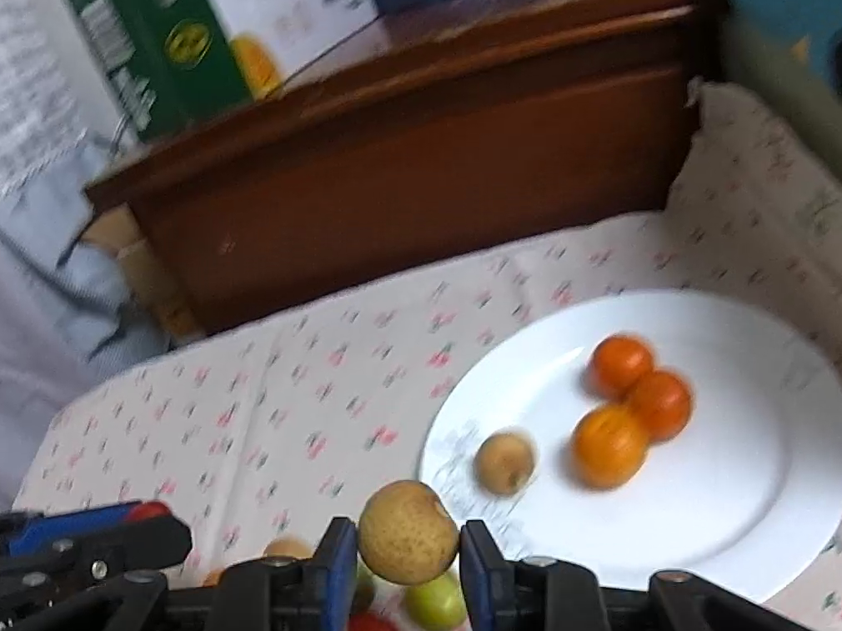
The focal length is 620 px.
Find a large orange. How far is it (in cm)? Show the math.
Location: (609, 442)
Edge pixels: (578, 476), (636, 417)
Span in pixels = sqrt((636 - 578)^2 + (476 - 417)^2) = 83 px
True span: about 3.6 cm
Depth = focal length * true span / span in pixels = 620 * 3.6 / 83 = 26.9 cm
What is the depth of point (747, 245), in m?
0.32
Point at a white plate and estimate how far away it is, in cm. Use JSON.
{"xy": [739, 502], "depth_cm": 23.0}
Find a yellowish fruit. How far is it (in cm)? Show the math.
Location: (405, 528)
Edge pixels: (377, 492), (432, 578)
Span in pixels = sqrt((432 - 377)^2 + (578 - 492)^2) = 102 px
True span: about 2.4 cm
Depth = focal length * true span / span in pixels = 620 * 2.4 / 102 = 14.6 cm
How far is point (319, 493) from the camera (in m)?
0.34
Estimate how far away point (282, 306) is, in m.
0.52
